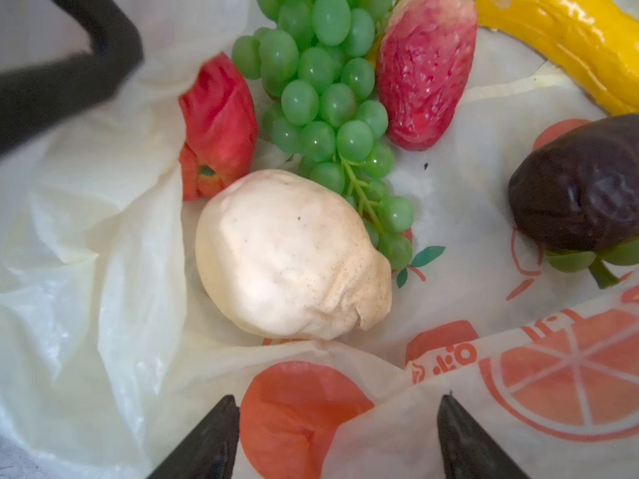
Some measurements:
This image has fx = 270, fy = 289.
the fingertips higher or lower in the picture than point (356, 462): higher
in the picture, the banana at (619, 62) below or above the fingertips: above
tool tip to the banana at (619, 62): 22.6 centimeters
